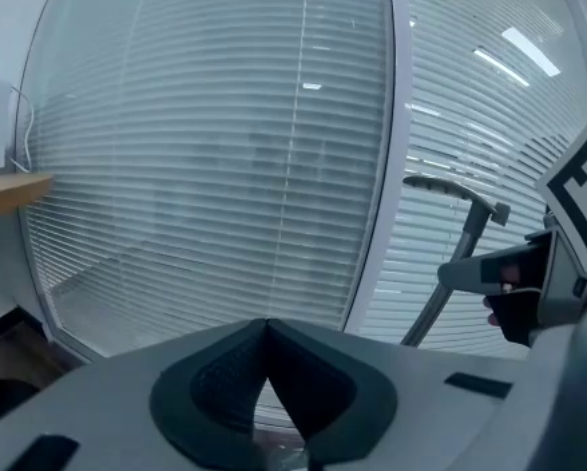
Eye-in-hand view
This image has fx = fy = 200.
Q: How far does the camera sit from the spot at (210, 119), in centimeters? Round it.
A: Close to 29 cm.
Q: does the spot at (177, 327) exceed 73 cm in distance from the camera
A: no
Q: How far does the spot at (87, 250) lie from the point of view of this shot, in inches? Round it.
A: 14 in or so.
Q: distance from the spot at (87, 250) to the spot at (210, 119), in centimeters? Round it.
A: Around 46 cm, point to point.
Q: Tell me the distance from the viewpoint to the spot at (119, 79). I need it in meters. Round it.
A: I'd estimate 0.25 m.
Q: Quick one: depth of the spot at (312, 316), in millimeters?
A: Looks like 394 mm.
